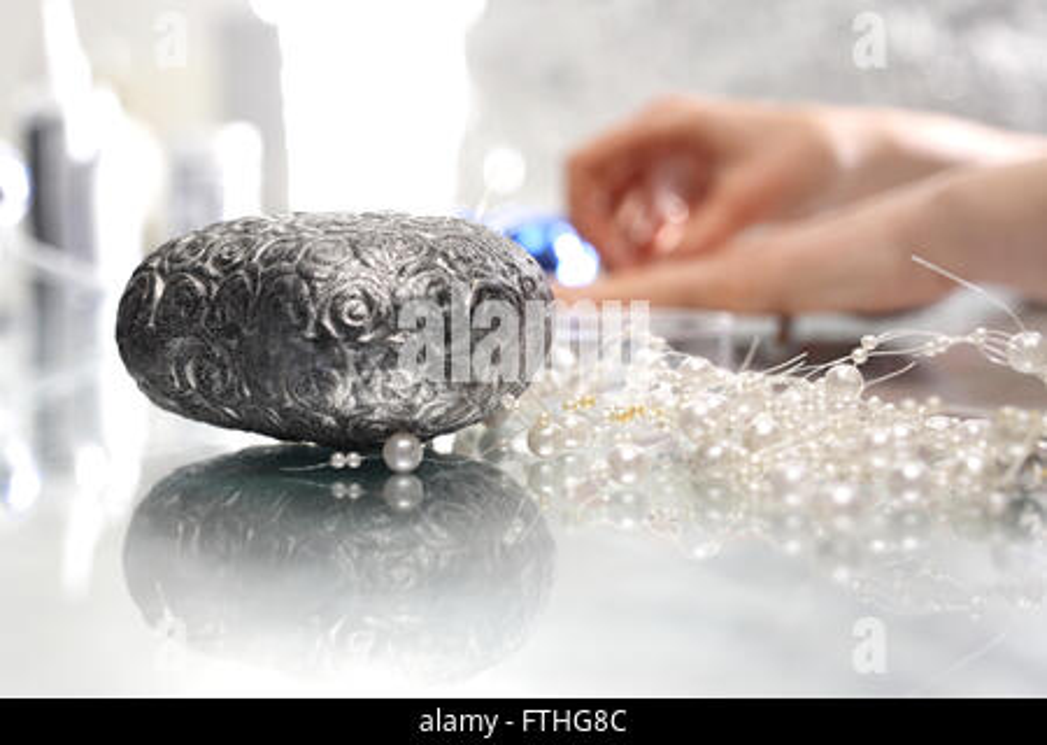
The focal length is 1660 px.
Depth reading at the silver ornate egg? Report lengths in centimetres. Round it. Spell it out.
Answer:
thirty-four centimetres
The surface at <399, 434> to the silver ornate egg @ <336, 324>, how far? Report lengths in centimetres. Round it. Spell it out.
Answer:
three centimetres
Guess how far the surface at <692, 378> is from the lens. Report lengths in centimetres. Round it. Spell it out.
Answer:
thirty-seven centimetres
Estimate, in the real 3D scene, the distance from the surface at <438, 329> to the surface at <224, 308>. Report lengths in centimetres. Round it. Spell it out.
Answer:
four centimetres
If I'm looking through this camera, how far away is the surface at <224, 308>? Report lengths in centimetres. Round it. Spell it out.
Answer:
thirty-four centimetres
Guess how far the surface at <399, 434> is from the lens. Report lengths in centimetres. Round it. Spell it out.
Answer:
thirty-five centimetres
